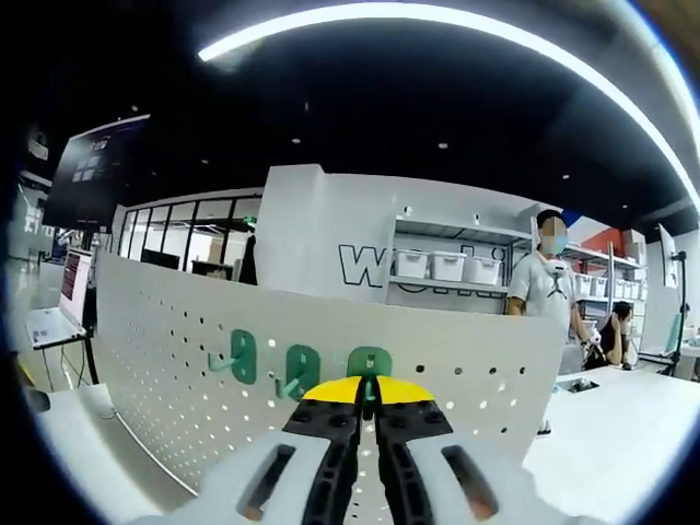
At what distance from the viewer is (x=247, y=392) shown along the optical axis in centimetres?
14.9

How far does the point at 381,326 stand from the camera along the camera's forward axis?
14.0 centimetres

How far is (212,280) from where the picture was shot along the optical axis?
162mm

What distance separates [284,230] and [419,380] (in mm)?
2747

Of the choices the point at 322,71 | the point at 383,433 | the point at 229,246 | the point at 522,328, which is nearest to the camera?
the point at 383,433

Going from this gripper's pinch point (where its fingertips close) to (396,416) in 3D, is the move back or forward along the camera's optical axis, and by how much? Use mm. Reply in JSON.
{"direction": "back", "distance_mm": 58}

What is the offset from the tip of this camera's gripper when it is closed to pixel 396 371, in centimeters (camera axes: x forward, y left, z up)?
(0.8, -1.0, -1.0)

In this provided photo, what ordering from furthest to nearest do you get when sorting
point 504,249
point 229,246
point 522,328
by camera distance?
point 229,246 > point 504,249 > point 522,328

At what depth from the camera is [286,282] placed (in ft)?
8.50

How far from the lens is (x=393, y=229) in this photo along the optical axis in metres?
2.03

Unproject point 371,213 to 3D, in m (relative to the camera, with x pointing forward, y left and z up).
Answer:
(2.731, -0.095, 0.657)

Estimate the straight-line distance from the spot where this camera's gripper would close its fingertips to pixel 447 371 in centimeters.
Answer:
4.4

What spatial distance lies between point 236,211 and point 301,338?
4.17m

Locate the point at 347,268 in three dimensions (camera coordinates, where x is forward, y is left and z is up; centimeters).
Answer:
(270.9, 18.9, 0.0)

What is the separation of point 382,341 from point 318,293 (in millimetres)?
2639

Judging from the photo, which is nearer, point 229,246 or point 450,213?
point 450,213

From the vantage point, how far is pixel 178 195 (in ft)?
11.75

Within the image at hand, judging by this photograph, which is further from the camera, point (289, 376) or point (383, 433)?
point (289, 376)

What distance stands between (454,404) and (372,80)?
2.15 meters

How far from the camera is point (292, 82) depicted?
4.909ft

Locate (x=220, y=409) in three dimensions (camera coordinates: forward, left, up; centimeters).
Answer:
(15.1, 13.1, -12.9)

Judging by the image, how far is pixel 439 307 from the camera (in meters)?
2.50

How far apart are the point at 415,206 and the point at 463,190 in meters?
0.68

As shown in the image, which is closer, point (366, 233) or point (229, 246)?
point (366, 233)

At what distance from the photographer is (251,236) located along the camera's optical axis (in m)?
2.46

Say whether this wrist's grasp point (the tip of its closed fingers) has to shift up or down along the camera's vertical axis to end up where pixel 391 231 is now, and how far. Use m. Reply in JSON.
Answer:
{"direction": "up", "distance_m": 0.385}

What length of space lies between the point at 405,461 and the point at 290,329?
120 mm
